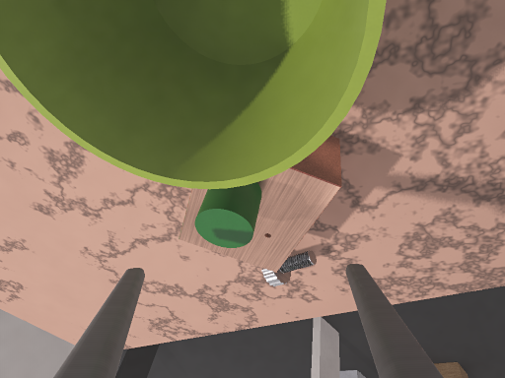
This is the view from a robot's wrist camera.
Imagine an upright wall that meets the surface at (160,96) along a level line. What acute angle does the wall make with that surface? 4 degrees.
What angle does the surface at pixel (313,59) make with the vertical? 7 degrees.
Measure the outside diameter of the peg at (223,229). 0.029m.
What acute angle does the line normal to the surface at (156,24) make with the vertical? 77 degrees.
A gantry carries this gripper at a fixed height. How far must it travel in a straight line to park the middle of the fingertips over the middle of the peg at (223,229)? 0.015m.
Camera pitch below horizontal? 46 degrees.
